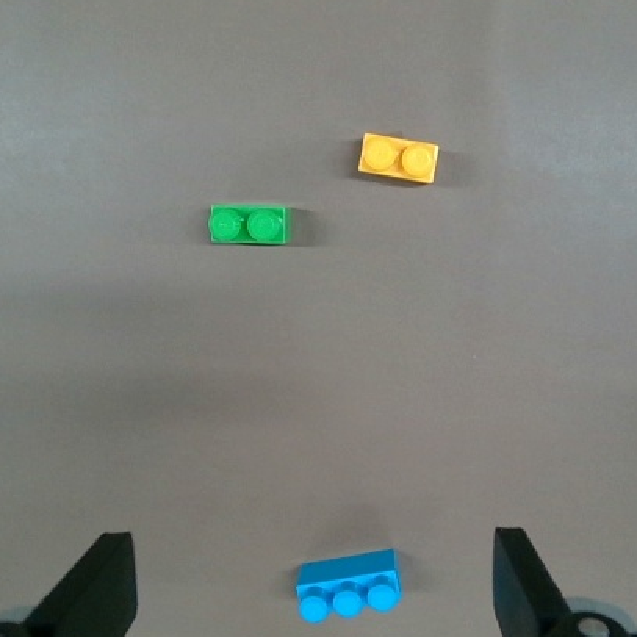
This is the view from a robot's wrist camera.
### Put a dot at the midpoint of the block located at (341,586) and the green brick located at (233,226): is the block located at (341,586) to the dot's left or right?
right

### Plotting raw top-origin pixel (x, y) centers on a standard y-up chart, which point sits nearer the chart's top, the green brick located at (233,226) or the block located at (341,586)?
the block

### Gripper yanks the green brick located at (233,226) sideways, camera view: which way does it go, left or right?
right

